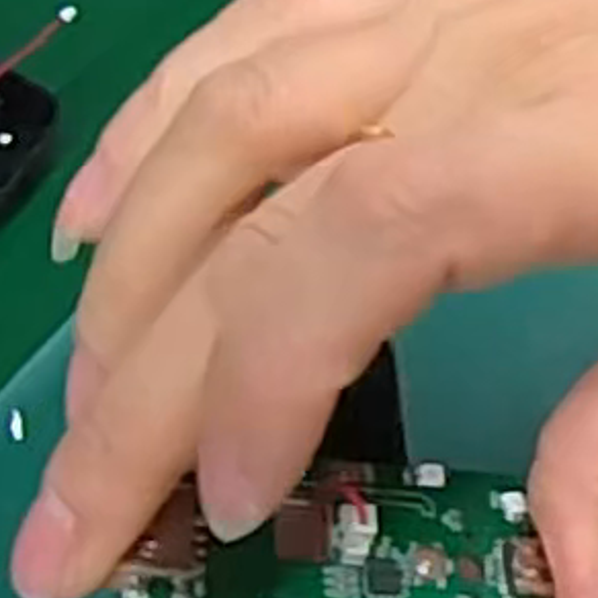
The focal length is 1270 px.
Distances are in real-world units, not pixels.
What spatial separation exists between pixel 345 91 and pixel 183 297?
1.33 inches

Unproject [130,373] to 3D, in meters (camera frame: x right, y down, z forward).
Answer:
(-0.020, 0.009, 0.160)

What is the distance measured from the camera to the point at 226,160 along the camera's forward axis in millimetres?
163

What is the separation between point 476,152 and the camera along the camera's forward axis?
140 mm

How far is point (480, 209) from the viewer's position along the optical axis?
138mm

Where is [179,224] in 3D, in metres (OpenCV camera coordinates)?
(-0.015, -0.010, 0.165)

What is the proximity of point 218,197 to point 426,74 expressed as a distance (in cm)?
3.2

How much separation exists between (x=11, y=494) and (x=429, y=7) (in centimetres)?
18.0

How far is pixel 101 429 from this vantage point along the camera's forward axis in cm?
16.0

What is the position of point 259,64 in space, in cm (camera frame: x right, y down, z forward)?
(-0.5, -3.0, 16.4)

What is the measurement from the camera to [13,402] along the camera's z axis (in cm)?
32.9

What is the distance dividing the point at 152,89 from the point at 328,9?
0.028 m

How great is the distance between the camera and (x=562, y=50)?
0.162 meters

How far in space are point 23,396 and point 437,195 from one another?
0.214m

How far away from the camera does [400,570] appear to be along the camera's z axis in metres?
0.182

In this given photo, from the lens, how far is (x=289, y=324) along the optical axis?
0.140 meters

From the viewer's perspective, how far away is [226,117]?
161 mm
